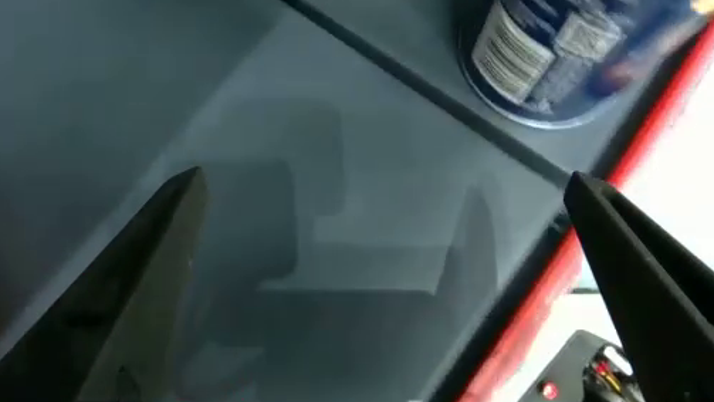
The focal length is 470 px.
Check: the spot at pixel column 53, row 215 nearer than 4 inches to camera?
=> Nope.
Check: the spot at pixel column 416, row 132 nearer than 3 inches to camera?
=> Nope.
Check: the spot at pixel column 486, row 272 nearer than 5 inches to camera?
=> Nope.
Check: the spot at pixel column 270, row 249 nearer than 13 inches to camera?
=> Yep.
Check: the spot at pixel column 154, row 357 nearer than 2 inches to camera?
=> Nope.
